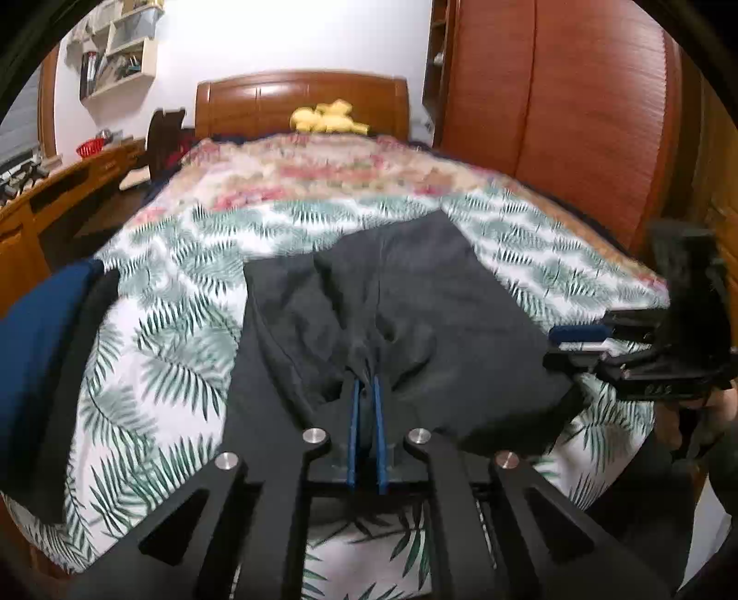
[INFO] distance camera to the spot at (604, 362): 5.5 in.
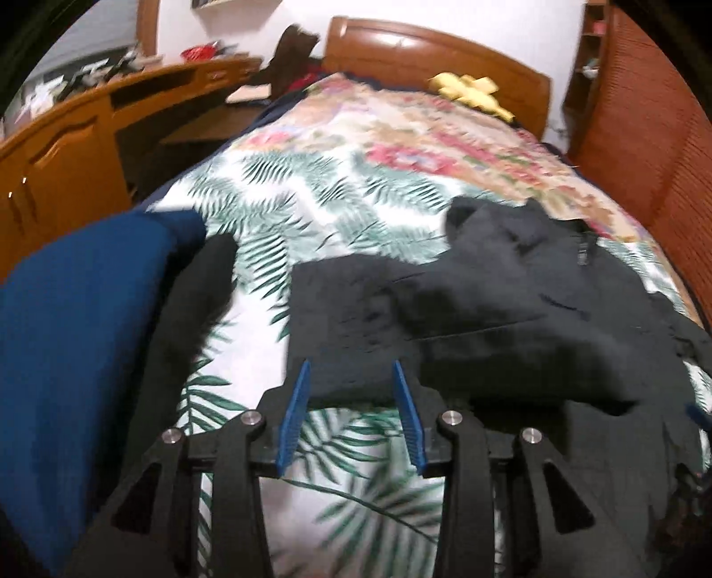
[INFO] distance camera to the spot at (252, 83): 44.0 in.
